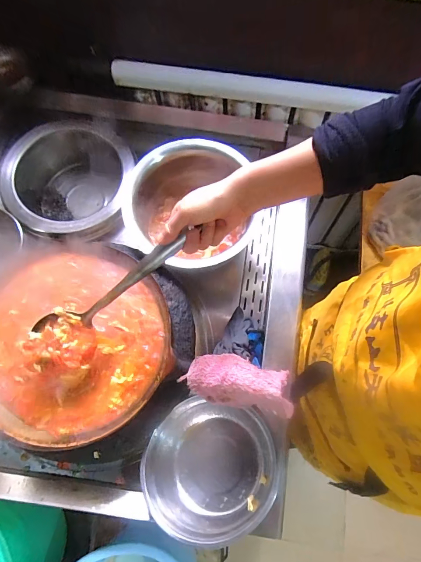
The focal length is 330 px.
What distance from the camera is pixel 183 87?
0.822 metres

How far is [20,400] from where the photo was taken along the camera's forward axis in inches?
21.45

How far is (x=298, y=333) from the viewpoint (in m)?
0.656

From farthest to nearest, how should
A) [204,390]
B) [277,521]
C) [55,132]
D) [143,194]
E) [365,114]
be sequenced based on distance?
[55,132], [143,194], [277,521], [204,390], [365,114]

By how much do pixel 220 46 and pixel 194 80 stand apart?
93mm

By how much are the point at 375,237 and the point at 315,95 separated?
0.356 meters

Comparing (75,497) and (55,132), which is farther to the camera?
(55,132)

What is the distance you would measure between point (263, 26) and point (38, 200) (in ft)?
2.088

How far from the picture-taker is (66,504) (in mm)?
543

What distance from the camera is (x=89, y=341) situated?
53.3 centimetres

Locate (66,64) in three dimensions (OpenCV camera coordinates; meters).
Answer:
(-0.328, -0.491, 0.837)

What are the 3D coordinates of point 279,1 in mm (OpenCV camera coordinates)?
(134, -515, 668)

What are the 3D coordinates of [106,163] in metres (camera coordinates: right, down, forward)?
(-0.254, -0.281, 0.862)

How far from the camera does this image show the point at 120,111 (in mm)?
889

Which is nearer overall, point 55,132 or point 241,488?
point 241,488

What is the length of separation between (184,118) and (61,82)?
0.998 ft

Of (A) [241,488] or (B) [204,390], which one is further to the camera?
(A) [241,488]

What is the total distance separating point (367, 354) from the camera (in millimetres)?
298

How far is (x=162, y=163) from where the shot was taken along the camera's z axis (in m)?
0.692

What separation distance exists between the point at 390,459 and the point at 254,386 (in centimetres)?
18.2

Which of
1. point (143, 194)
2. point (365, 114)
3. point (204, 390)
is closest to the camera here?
point (365, 114)

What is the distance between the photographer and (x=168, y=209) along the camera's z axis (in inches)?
29.52

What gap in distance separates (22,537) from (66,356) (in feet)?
1.575
